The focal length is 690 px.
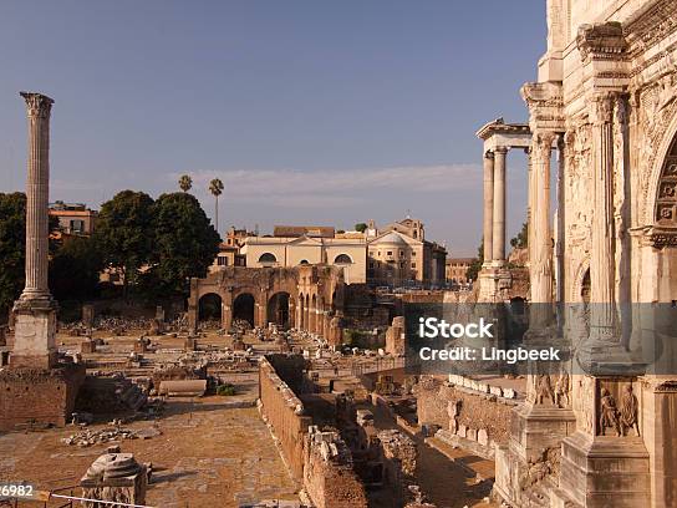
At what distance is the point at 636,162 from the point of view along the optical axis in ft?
30.7

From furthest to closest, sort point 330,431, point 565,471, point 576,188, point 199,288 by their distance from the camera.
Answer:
point 199,288 > point 330,431 > point 576,188 > point 565,471

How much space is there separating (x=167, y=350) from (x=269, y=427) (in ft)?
73.1

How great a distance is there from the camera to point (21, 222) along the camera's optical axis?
165 feet

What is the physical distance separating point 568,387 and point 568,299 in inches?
58.4

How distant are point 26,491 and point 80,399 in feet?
37.8

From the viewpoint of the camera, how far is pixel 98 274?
59.8 meters

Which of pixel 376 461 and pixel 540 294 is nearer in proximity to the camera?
pixel 540 294

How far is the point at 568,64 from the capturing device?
1190cm

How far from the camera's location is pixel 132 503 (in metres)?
9.76

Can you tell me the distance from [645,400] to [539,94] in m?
5.51

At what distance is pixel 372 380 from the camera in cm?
3276

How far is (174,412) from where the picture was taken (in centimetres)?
2250

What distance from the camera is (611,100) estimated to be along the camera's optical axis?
9.47 metres

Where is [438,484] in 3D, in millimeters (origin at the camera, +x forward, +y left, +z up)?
(16368, -2361, -5442)

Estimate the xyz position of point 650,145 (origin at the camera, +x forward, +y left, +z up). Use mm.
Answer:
(9015, -4042, 1412)

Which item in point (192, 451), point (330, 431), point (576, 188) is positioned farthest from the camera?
point (192, 451)

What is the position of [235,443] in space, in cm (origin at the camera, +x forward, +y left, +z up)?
(1799, 266, -492)

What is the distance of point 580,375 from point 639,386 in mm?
1472

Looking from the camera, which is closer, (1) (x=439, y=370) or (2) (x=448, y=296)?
(1) (x=439, y=370)

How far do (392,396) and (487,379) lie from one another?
6586 millimetres

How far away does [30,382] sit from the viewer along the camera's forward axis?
2019 cm

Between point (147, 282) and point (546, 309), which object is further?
point (147, 282)
